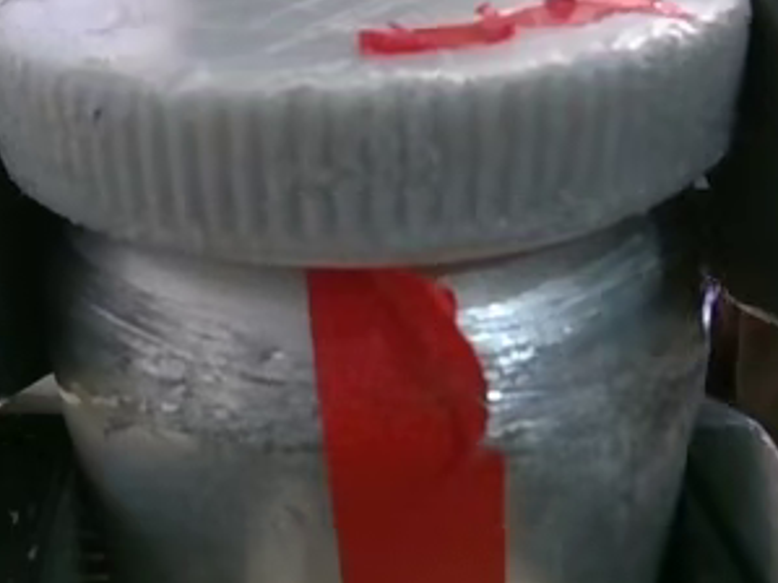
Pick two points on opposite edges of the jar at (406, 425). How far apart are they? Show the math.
Physical size ~ 4.0 cm
Endpoints: (71, 425), (690, 425)
Apparent size = 690 - 71 = 619 px
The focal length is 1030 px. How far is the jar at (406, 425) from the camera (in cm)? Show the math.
Distance = focal length * physical size / apparent size = 1030 * 4.0 / 619 = 6.7 cm
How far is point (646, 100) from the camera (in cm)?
5.4
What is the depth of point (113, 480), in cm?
6.8
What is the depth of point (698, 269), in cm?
6.5
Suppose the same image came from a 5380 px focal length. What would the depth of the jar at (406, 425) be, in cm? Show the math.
Distance = focal length * physical size / apparent size = 5380 * 4.0 / 619 = 34.8 cm
